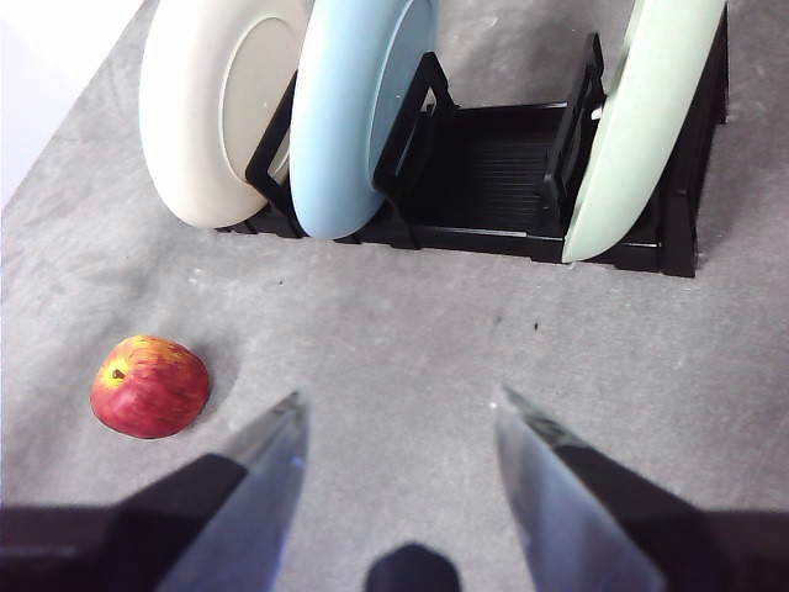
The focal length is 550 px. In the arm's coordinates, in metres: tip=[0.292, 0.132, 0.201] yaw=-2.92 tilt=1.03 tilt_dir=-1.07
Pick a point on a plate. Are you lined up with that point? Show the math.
Plate: at (220, 61)
Spot straight below the gripper: (556, 544)
Offset right in the picture ≈ -0.148 m
Offset up in the picture ≈ 0.277 m
Picture right, in the arm's axes = (cos(yaw), sin(yaw)) = (cos(-2.92), sin(-2.92)) = (-0.976, -0.220)
Picture up, in the arm's axes = (-sin(yaw), cos(yaw)) = (0.220, -0.976)
Move = offset right × picture right + offset up × picture up = -0.148 × (-0.976, -0.220) + 0.277 × (0.220, -0.976) = (0.205, -0.238) m
New position = tip + move = (0.292, 0.132) + (0.205, -0.238) = (0.497, -0.106) m
Length of the move = √(0.205² + (-0.238)²) = 0.314 m
Lined up (within 0.02 m)? 0.314 ≥ 0.02, so no
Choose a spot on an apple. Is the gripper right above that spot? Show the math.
Apple: at (149, 391)
Spot straight below the gripper: (556, 544)
Offset right in the picture ≈ -0.248 m
Offset up in the picture ≈ 0.104 m
Picture right, in the arm's axes = (cos(yaw), sin(yaw)) = (cos(-2.92), sin(-2.92)) = (-0.976, -0.220)
Picture up, in the arm's axes = (-sin(yaw), cos(yaw)) = (0.220, -0.976)
Move = offset right × picture right + offset up × picture up = -0.248 × (-0.976, -0.220) + 0.104 × (0.220, -0.976) = (0.265, -0.047) m
New position = tip + move = (0.292, 0.132) + (0.265, -0.047) = (0.557, 0.085) m
Length of the move = √(0.265² + (-0.047)²) = 0.269 m
Lined up (within 0.02 m)? 0.269 ≥ 0.02, so no
